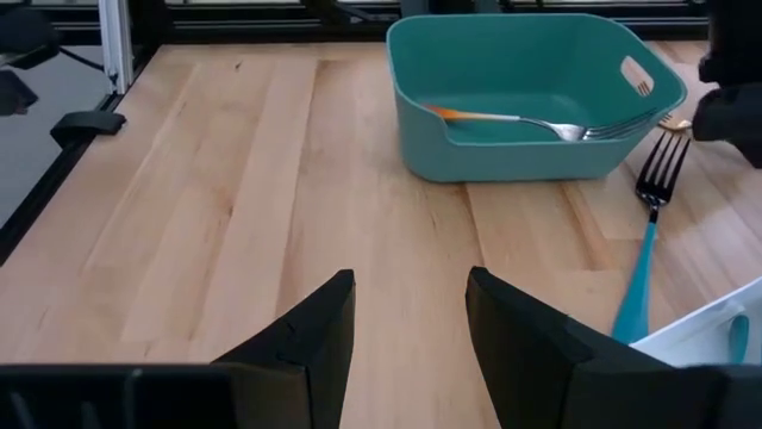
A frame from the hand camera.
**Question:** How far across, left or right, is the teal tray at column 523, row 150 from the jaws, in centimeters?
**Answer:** Right 9.1 cm

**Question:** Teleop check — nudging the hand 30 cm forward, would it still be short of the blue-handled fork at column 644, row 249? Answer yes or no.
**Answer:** No

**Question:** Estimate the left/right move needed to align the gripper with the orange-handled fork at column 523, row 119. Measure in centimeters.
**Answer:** Right 12.1 cm

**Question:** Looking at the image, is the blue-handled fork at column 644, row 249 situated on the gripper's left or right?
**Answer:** Right

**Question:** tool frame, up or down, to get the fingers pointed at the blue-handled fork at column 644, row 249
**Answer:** Down

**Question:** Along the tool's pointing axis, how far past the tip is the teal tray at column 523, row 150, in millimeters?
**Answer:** 174 mm

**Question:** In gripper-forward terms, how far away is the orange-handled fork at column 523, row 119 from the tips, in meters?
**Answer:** 0.264 m

